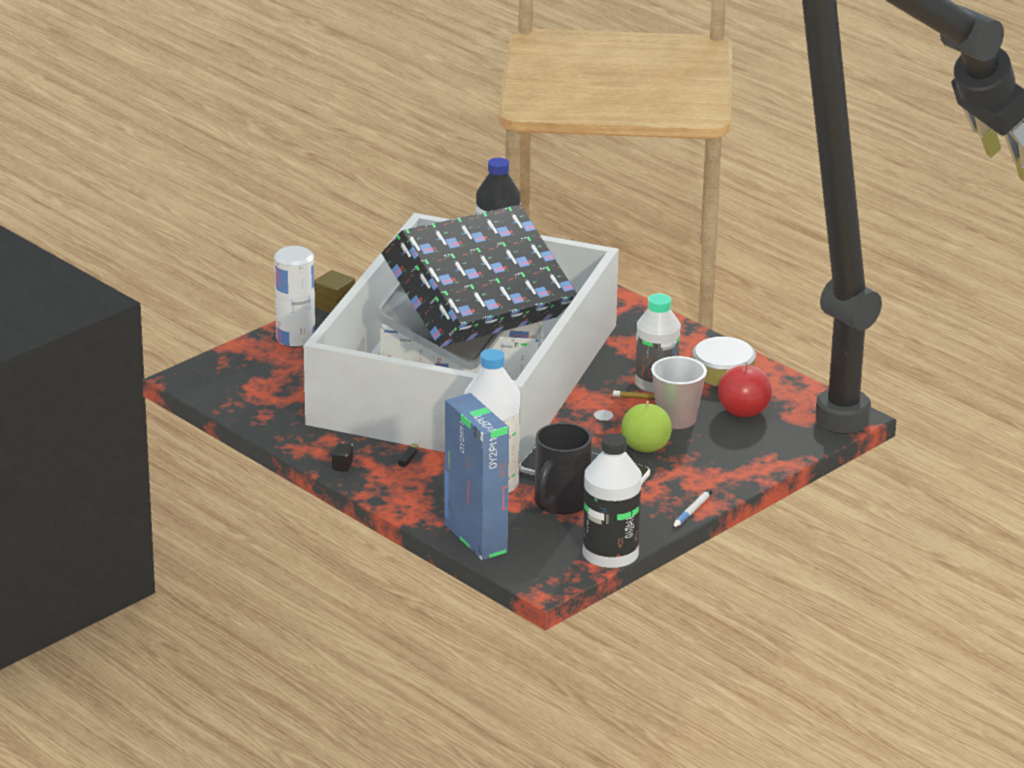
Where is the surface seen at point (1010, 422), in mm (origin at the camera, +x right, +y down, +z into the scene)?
(932, 72, 6174)

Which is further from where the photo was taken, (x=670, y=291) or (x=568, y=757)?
(x=670, y=291)

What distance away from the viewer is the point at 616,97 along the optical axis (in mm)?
6303

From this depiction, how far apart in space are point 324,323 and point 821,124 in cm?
71.9

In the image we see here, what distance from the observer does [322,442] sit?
14.147ft

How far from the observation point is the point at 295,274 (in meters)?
4.46

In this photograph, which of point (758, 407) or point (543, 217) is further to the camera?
point (543, 217)

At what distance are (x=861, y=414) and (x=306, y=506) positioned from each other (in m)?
1.77

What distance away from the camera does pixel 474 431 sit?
400.2cm

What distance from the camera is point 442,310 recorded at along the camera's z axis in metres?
4.29

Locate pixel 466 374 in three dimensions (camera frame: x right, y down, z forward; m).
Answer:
(-0.058, -0.012, 4.230)

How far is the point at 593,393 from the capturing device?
14.531ft

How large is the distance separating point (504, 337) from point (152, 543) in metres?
1.36

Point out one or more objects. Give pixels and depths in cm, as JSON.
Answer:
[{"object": "bottle", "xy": [612, 506], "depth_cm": 402.0}, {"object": "box", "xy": [479, 274], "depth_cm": 435.0}]

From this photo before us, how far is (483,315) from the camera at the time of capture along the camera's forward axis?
430.8 centimetres

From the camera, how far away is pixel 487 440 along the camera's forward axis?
399.1 cm

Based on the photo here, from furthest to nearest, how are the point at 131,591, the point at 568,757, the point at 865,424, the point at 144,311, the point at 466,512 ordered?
the point at 144,311
the point at 131,591
the point at 568,757
the point at 865,424
the point at 466,512

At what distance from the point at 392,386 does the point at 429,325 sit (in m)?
0.10
